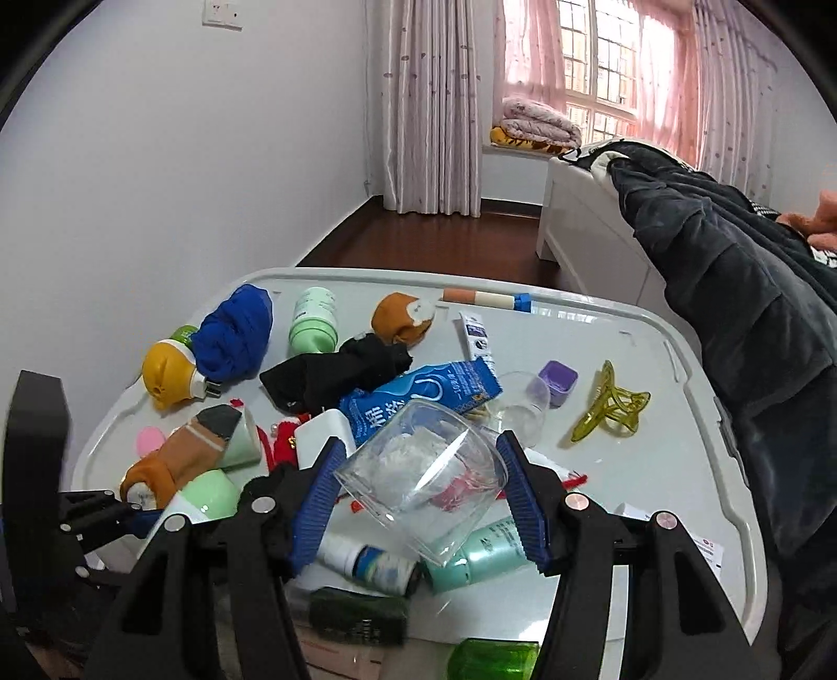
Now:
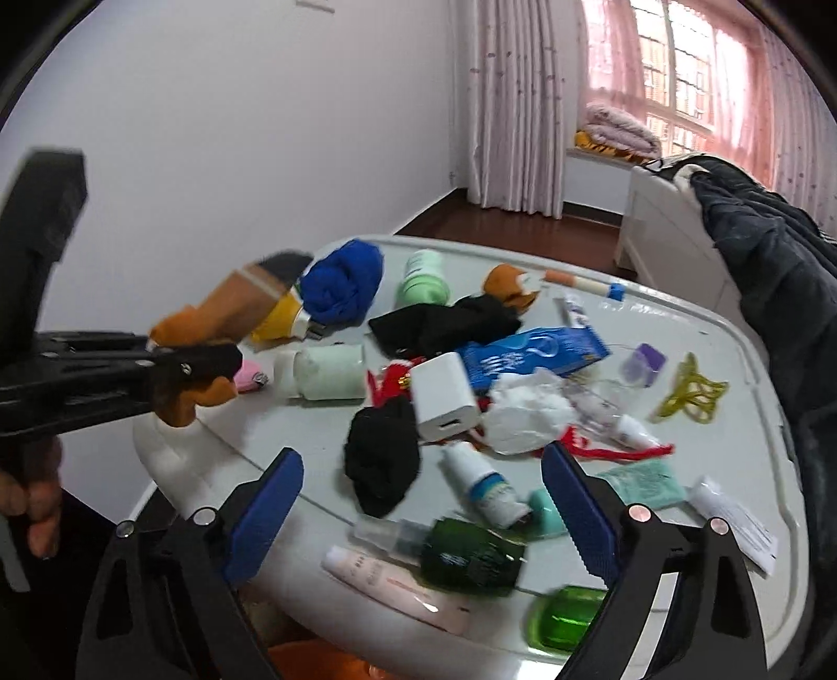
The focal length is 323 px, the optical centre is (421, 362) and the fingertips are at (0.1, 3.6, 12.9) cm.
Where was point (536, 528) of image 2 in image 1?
[430, 586]
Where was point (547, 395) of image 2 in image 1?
[426, 454]
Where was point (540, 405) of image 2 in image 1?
[418, 464]
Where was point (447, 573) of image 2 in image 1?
[339, 636]
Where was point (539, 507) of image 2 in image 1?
[424, 571]
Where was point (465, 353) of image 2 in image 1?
[349, 405]
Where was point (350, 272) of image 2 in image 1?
[237, 325]
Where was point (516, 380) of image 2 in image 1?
[393, 438]
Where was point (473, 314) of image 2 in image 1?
[356, 360]
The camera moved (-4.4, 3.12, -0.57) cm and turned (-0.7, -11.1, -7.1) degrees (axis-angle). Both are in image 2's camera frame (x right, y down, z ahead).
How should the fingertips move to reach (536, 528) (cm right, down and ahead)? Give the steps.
Same point in image 1: (430, 586)
Lens distortion: too large to triangulate
Estimated depth ≈ 14.5 cm
Right of the camera ≈ 6.0 cm
Down from the camera ≈ 8.6 cm
Offset = (right, down, depth) - fingertips = (6.0, 8.6, 14.5) - (0.1, 3.6, 12.9) = (5.9, 5.0, 1.6) cm
Between the fingers? no
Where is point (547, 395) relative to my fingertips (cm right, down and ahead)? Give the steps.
Same point in image 1: (426, 454)
Lens distortion: too large to triangulate
Estimated depth ≈ 18.1 cm
Right of the camera ≈ 7.5 cm
Down from the camera ≈ 2.0 cm
Offset = (right, down, depth) - fingertips = (7.5, 2.0, 18.1) - (0.1, 3.6, 12.9) = (7.4, -1.6, 5.2) cm
Between the fingers? no
